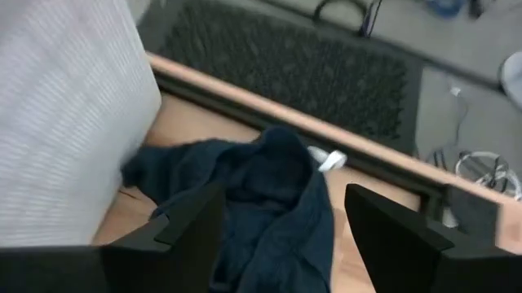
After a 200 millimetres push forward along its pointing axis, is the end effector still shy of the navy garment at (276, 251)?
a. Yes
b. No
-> b
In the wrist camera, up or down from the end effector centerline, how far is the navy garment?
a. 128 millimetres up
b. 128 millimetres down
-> b
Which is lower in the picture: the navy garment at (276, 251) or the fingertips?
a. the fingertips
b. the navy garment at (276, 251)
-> b
